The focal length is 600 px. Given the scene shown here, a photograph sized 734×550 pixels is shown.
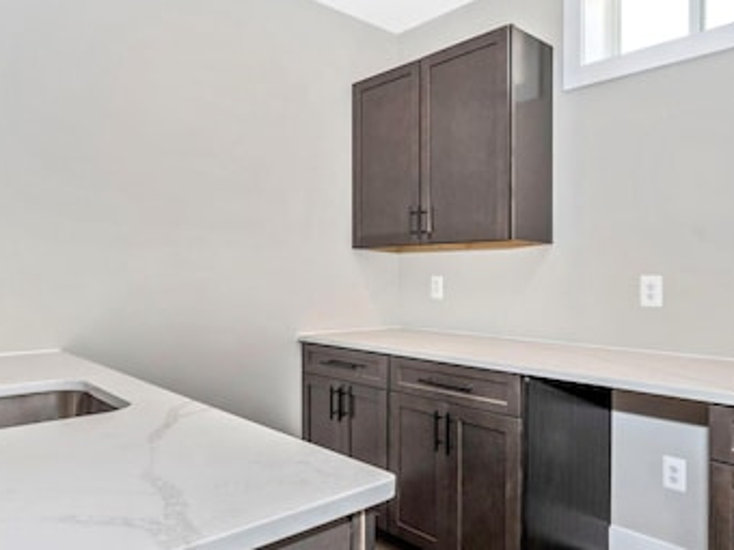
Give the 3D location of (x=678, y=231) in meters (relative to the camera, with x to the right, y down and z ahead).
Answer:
(1.18, -0.17, 2.10)

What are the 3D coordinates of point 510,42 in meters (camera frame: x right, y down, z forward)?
(0.59, -0.94, 2.42)

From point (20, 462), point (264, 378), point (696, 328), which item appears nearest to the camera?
point (20, 462)

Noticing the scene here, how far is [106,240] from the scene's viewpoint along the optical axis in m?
2.55

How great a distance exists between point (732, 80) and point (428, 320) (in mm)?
1830

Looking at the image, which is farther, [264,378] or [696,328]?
[264,378]

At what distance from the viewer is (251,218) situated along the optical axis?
2920 mm

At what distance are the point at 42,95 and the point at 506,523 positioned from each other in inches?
88.4

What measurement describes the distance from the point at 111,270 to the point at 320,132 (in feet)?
3.91

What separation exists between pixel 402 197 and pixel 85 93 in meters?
1.31

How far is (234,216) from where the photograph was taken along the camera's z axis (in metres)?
2.87

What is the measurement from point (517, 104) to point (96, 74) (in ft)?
5.31

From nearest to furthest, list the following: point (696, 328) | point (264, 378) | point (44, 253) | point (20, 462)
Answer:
point (20, 462), point (696, 328), point (44, 253), point (264, 378)

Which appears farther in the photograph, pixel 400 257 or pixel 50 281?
pixel 400 257

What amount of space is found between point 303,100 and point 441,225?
0.97m

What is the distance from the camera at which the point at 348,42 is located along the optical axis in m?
3.27

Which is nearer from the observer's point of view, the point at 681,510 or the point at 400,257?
the point at 681,510

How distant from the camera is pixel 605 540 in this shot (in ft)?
7.52

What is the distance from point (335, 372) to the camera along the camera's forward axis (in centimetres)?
281

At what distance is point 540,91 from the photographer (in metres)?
2.55

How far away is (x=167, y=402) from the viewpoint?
1373mm

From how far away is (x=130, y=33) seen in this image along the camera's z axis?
8.66 ft

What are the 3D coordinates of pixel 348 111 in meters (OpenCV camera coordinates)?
(-0.06, -0.85, 3.26)
